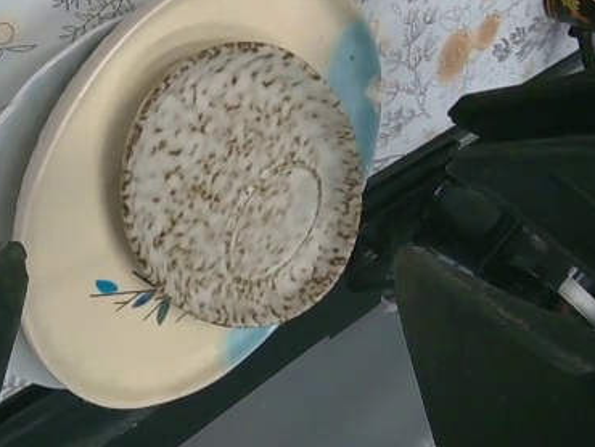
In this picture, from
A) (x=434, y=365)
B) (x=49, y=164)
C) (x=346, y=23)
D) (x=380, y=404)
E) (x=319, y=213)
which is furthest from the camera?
(x=380, y=404)

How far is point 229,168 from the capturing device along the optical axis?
0.261 m

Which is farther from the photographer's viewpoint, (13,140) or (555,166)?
(555,166)

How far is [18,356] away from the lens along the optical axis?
0.246 meters

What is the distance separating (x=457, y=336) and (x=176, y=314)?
193 mm

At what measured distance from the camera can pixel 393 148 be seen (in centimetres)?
45.9

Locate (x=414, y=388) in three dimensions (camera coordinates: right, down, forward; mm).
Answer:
(131, 187, 756)

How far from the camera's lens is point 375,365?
635 mm

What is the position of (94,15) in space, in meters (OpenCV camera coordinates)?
(-0.081, -0.083, 0.239)

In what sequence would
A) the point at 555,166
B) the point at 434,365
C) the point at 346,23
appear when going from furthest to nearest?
the point at 346,23, the point at 555,166, the point at 434,365

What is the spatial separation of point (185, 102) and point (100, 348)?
110mm

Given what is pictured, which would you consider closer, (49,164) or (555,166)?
(49,164)

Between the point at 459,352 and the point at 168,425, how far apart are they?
34.1cm

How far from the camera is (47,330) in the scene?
0.747 feet

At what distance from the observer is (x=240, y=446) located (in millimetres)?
512

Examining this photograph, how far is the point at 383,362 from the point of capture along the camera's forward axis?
2.126 feet

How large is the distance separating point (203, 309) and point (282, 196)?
65mm

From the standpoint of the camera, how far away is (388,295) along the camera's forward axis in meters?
0.572

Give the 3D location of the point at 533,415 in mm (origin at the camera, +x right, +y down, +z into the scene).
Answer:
(32, 26, 93)

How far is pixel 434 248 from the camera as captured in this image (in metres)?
0.515

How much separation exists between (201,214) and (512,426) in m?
0.179

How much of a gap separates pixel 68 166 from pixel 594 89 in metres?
0.204

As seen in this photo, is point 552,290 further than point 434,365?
Yes
